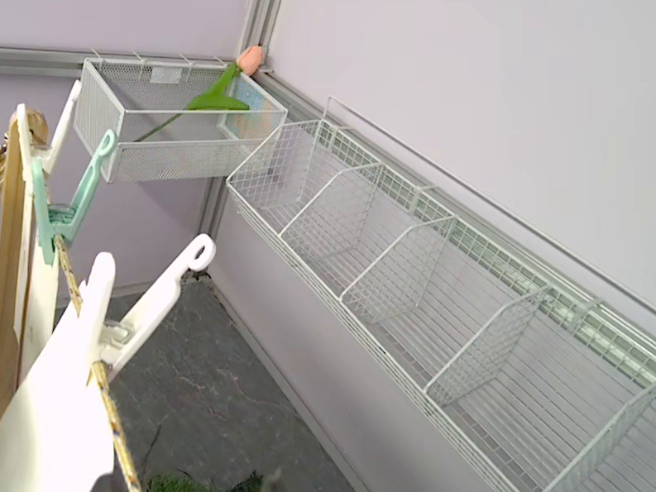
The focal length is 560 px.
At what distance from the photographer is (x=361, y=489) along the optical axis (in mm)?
826

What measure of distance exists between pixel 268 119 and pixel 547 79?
1.201 ft

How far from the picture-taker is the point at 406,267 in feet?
2.437

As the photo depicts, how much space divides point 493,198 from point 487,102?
9.7 centimetres

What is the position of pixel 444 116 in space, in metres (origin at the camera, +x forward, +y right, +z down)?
(0.692, 0.125, -0.143)

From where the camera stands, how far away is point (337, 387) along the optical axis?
2.807 ft

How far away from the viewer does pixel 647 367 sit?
0.566 m

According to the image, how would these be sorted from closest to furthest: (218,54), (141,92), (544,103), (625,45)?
(625,45) < (544,103) < (141,92) < (218,54)

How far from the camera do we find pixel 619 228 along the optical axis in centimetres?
57.9

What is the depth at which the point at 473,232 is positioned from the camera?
0.671 meters

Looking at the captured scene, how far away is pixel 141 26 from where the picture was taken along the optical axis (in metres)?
0.744

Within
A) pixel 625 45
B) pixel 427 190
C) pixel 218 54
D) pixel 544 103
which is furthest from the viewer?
pixel 218 54

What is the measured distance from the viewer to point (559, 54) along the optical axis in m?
0.600

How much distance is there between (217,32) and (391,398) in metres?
0.554

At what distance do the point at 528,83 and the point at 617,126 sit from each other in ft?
0.301

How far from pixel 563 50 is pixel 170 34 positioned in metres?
0.500

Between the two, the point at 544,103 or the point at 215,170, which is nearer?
the point at 544,103

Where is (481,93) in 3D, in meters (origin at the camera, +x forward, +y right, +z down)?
(0.658, 0.157, -0.157)

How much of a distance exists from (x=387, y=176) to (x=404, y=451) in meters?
0.329

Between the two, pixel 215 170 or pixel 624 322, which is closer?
pixel 624 322

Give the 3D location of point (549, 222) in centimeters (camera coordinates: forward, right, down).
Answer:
(62.4, 20.5, -2.6)

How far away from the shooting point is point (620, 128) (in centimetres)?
57.1

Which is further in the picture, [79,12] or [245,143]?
[245,143]
